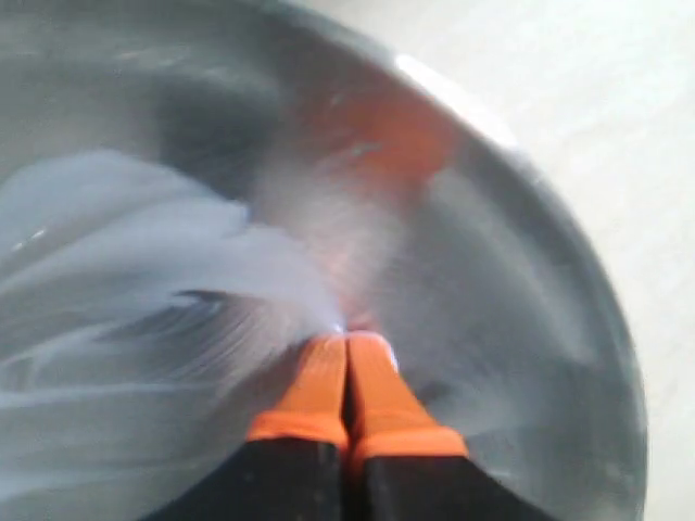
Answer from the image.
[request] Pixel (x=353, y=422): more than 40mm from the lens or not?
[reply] yes
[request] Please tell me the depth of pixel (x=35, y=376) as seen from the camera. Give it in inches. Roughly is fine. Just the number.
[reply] 4
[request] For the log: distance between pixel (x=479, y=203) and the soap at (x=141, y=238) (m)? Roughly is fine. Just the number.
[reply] 0.07
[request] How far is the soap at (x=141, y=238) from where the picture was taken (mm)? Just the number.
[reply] 107
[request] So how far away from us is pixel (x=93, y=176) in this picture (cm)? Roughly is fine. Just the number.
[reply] 10
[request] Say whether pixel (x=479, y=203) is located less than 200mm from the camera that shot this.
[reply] yes
